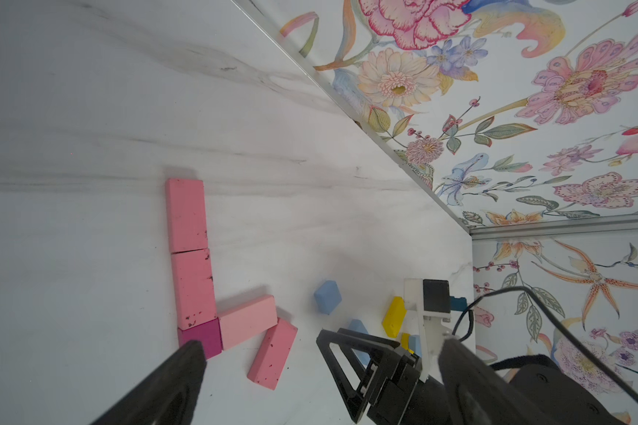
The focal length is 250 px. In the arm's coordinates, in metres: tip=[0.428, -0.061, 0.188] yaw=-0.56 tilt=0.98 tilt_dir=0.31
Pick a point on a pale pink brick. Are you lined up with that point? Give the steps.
Pale pink brick: at (247, 323)
Going straight down, the gripper lands at: (191, 311)
Error right in the image ~ 0.054 m
Error up in the image ~ -0.016 m
Image right, in the arm's axes = (cos(yaw), sin(yaw)) = (cos(-0.56), sin(-0.56)) = (0.847, -0.531)
Image up, in the arm's axes = (-sin(yaw), cos(yaw)) = (0.531, 0.847)
Move = error right * image right + error up * image up = 0.054 * (0.847, -0.531) + (-0.016) * (0.531, 0.847) = (0.037, -0.042) m
Goal = tip + move = (0.428, -0.061) + (0.037, -0.042) = (0.465, -0.103) m
Length of the move = sqrt(0.037**2 + (-0.042)**2) = 0.056 m
Lined up (within 0.02 m)? 0.056 >= 0.02, so no
